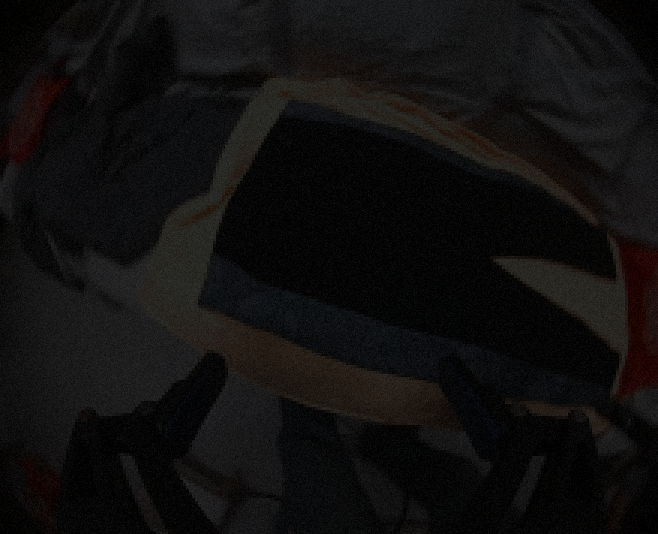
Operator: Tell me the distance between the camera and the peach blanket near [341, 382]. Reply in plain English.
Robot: I'd say 31.7 centimetres.
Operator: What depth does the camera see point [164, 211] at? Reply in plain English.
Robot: Estimated at 31.4 centimetres.
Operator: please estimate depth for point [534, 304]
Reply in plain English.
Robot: I'd say 29.8 centimetres.
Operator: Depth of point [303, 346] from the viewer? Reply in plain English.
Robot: I'd estimate 30.3 centimetres.
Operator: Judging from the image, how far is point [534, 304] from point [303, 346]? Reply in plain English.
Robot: About 35.1 centimetres, straight-line.
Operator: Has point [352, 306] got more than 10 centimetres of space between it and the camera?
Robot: yes
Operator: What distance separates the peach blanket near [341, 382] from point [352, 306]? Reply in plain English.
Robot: I'd say 10.9 centimetres.
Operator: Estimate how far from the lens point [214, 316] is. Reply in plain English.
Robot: Depth: 30.9 centimetres.
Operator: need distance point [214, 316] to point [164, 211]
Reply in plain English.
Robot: ~18.0 centimetres
